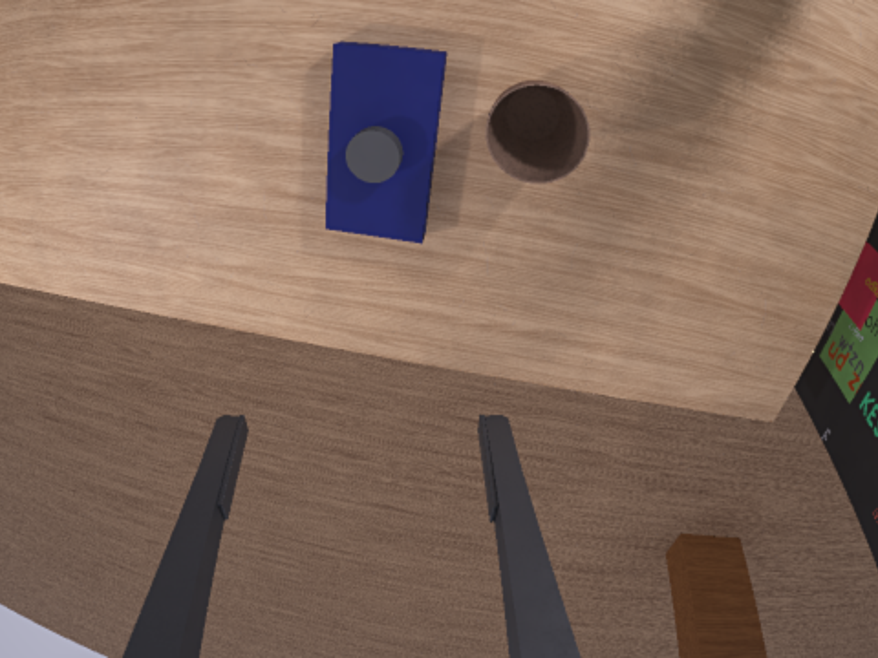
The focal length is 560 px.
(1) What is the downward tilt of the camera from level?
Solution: ~56 degrees
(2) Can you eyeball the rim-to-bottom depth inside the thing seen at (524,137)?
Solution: ~6.5cm
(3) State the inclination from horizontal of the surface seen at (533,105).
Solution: ~0 degrees
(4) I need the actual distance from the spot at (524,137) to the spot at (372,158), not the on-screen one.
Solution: ~11.3cm
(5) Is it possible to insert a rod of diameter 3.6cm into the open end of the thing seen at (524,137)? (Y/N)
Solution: Y
